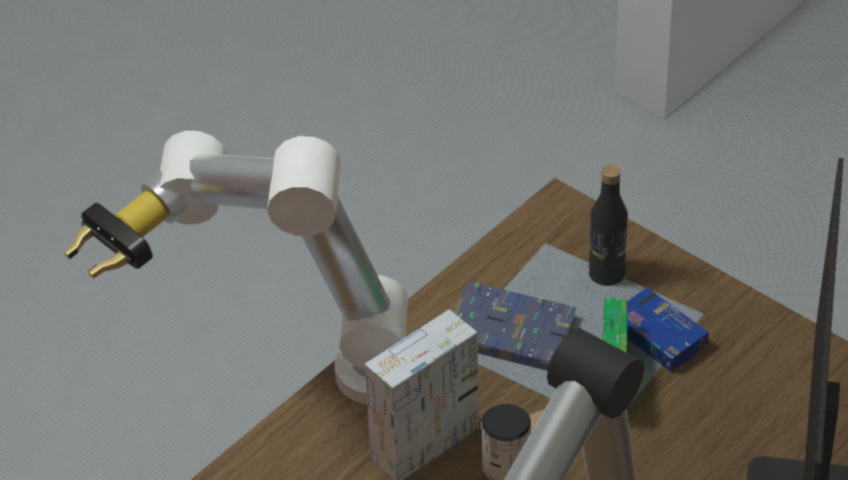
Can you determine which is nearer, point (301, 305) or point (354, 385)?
point (354, 385)

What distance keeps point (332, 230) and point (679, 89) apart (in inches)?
72.15

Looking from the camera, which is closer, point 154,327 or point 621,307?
point 621,307

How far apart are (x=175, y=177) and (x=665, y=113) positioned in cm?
179.3

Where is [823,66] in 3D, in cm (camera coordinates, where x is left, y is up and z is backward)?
(-89.8, 39.0, -523.3)

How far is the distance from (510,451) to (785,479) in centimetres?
42.2

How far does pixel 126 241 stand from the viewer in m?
3.54

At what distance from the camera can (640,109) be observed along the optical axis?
202.53 inches

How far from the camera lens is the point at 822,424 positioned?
299.1 cm

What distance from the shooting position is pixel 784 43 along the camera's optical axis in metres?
5.29

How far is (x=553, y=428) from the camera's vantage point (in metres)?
2.98

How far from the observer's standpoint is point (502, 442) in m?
3.47

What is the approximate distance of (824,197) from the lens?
4.93m

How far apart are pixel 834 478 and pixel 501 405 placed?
0.52m

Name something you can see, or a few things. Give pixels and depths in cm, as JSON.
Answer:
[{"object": "book", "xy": [515, 324], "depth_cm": 374.7}, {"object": "box", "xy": [663, 330], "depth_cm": 371.5}]

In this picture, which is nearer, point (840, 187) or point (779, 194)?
point (840, 187)

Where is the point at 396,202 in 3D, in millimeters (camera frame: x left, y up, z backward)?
(58, 80, -4950)

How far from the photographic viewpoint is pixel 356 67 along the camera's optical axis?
17.295 feet
